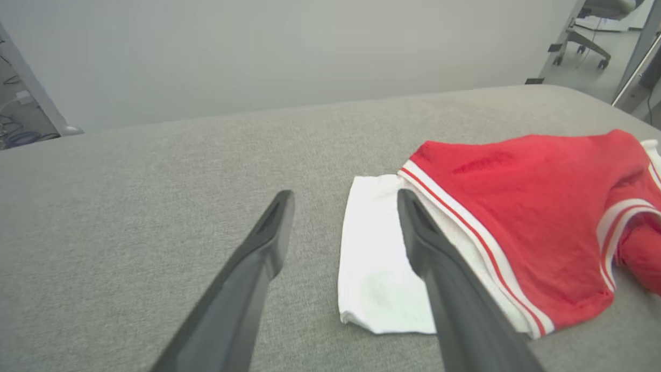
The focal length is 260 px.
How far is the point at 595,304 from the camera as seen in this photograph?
6.81 inches

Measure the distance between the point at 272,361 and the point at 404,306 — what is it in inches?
3.46

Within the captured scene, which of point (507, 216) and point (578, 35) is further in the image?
point (578, 35)

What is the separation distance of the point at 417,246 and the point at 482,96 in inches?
18.20

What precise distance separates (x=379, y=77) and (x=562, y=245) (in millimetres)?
543

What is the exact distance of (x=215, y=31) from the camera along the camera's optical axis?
49.4 centimetres

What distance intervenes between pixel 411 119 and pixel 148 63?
52.0 cm

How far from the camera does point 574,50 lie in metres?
1.979

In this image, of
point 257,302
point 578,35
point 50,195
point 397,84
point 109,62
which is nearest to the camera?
point 257,302

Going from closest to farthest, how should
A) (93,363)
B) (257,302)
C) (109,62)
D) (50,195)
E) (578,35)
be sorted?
1. (257,302)
2. (93,363)
3. (50,195)
4. (109,62)
5. (578,35)

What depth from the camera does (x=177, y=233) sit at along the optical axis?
0.211 meters

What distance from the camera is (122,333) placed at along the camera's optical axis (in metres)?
0.159

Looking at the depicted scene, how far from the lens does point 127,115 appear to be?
0.572 m

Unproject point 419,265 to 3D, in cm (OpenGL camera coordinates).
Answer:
(2.8, -2.5, -8.3)

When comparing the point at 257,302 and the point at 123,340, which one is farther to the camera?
the point at 123,340

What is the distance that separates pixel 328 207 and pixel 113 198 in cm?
19.8

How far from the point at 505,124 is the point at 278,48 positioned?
44.5 cm

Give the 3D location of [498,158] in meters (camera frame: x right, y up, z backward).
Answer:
(0.152, 0.025, -0.232)

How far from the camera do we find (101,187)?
0.249m

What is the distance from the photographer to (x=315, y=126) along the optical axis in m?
0.337

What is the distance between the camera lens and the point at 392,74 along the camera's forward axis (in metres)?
0.627

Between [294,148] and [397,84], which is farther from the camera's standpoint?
[397,84]

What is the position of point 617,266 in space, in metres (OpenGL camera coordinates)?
(0.233, -0.066, -0.199)
